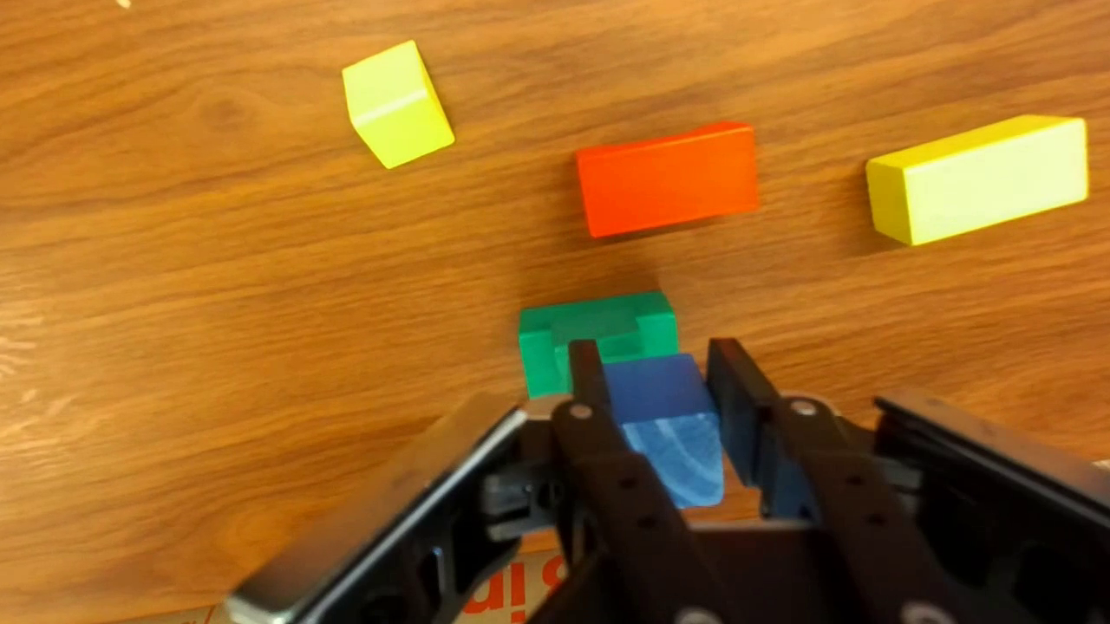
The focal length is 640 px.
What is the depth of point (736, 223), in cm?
25.5
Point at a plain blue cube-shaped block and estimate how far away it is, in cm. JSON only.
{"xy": [664, 408], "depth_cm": 15.6}
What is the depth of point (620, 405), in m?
0.159
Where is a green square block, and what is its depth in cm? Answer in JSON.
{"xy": [626, 321], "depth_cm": 23.7}
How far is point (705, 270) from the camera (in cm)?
26.2
